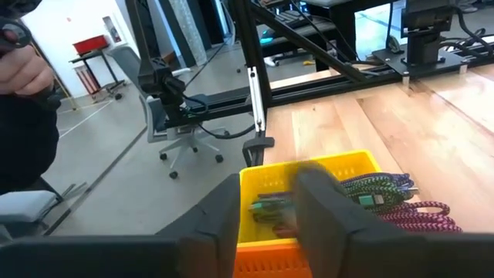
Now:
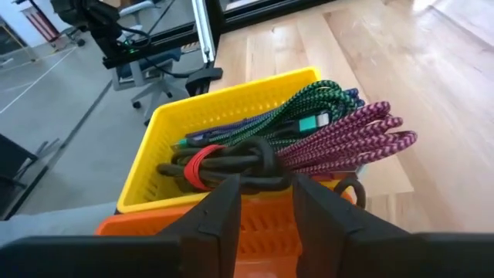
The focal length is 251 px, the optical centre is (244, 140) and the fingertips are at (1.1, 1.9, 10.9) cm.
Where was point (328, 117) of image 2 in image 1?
[382, 198]
